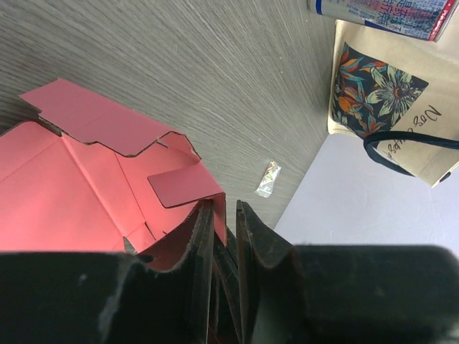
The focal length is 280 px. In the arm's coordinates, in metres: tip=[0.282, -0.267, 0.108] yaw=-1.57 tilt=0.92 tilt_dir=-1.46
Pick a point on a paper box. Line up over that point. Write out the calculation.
Paper box: pixel (113, 175)
Where the gripper would land: (140, 157)
Gap right in the picture ≈ -0.009 m
Gap up in the picture ≈ -0.025 m
Picture right, in the arm's axes = (cos(yaw), sin(yaw)) = (cos(-1.57), sin(-1.57)) = (0.001, -1.000)
Picture up, in the arm's axes = (-sin(yaw), cos(yaw)) = (1.000, 0.001)
Move = gap right · picture right + gap up · picture up = -0.009 · (0.001, -1.000) + (-0.025) · (1.000, 0.001) = (-0.025, 0.009) m
New position = tip + move = (0.282, -0.267) + (-0.025, 0.009) = (0.257, -0.258) m
Distance to move = √((-0.025)² + 0.009²) = 0.027 m
Lined up already (within 0.02 m)? 0.027 ≥ 0.02, so no
